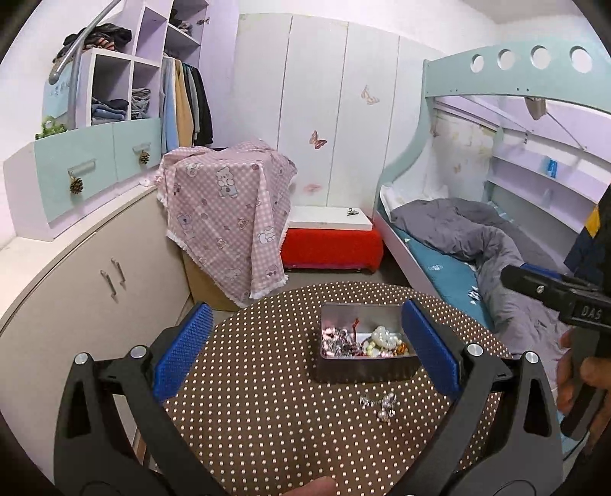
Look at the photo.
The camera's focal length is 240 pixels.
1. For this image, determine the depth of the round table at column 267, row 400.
around 240 millimetres
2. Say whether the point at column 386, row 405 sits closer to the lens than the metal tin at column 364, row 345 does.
yes
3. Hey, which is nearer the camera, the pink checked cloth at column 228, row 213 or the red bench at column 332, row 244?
the pink checked cloth
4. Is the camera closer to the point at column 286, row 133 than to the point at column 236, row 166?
no
